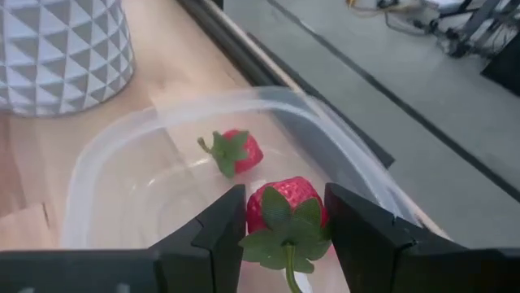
Operator: Benchmarked against the toy strawberry at (286, 241), is the green leafy cap at (228, 151) farther or closer from the viewer's standpoint? Return JSON.
Robot: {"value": "farther"}
Operator: Would a straight approach by the gripper miss the green leafy cap at (228, 151) by more than 20mm? Return JSON.
Robot: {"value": true}
Operator: Does the red strawberry at (295, 187) fall outside a 20mm radius around the gripper's fingertips? Return JSON.
Robot: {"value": false}
